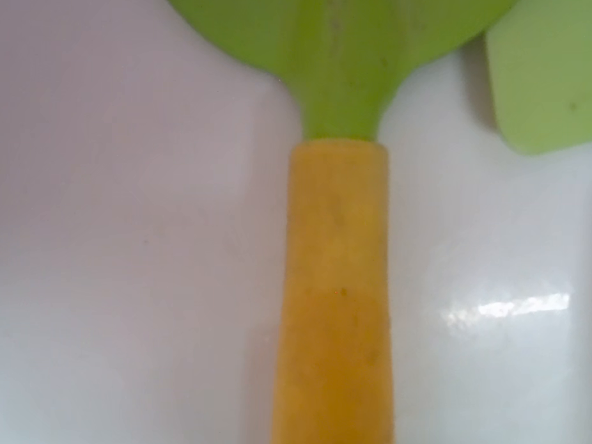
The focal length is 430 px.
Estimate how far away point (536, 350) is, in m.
0.091
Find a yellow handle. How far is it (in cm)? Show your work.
Pixel: (331, 443)
Endpoints: (274, 402), (392, 404)
Span in the image = √((392 - 274)² + (404 - 402)²) = 118 px
Physical span ≈ 2.0 cm
Distance = focal length × physical span / span in the image = 430 × 2.0 / 118 = 7.3 cm
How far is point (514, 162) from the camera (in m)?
0.080
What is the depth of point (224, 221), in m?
0.089
